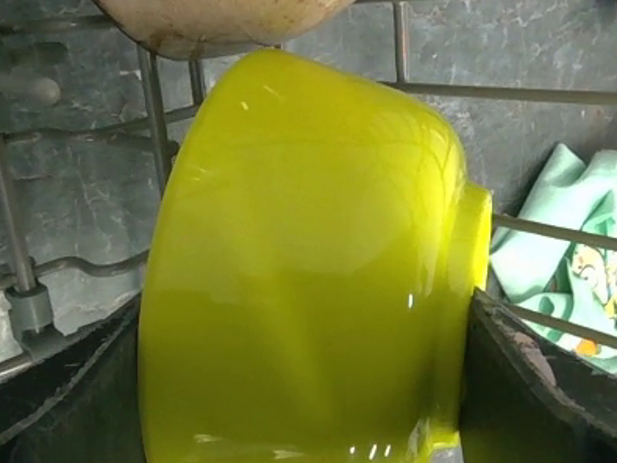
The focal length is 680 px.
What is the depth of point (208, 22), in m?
0.14
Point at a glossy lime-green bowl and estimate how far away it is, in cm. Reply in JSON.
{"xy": [319, 263], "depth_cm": 11.5}
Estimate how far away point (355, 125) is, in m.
0.13
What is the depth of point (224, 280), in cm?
11.3
